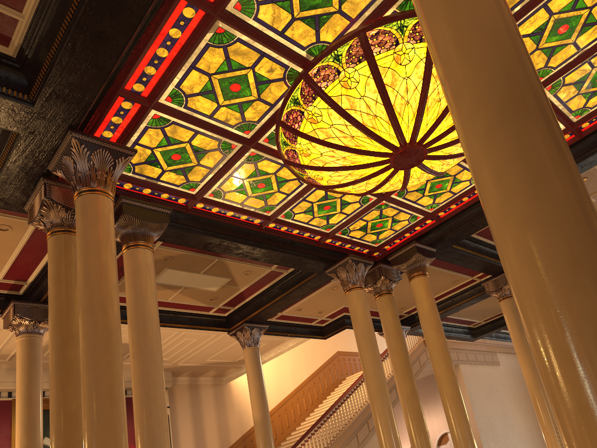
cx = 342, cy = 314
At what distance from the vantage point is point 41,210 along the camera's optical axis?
17.9 feet

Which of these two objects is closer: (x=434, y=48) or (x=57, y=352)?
(x=434, y=48)

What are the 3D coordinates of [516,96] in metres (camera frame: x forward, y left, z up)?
(1.82, -0.63, 0.78)

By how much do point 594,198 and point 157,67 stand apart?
26.4ft

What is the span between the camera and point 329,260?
901 cm

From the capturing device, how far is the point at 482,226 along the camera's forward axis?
8.91 metres

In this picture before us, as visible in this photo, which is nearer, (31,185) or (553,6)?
(553,6)

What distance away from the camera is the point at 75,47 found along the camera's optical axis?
4.12m

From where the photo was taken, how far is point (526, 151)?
5.75 feet

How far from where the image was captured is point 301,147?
592 centimetres

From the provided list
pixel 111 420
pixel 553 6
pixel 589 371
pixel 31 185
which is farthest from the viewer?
pixel 31 185

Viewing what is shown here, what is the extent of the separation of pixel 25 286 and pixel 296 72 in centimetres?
571

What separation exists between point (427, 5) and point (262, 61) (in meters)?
3.31

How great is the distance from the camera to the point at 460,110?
1966 millimetres

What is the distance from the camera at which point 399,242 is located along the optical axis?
31.0ft

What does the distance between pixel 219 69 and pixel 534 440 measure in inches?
811

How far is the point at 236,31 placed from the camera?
4.62 metres

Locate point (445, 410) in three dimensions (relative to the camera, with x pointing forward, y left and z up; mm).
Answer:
(8300, -1770, -1581)

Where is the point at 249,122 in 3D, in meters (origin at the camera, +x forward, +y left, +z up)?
(5.73, 1.04, 2.17)

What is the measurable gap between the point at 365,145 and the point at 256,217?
2.39 meters

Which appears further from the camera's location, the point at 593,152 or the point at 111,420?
the point at 593,152

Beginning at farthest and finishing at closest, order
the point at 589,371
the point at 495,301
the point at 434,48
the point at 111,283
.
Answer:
1. the point at 495,301
2. the point at 111,283
3. the point at 434,48
4. the point at 589,371

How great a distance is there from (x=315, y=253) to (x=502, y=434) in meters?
14.2
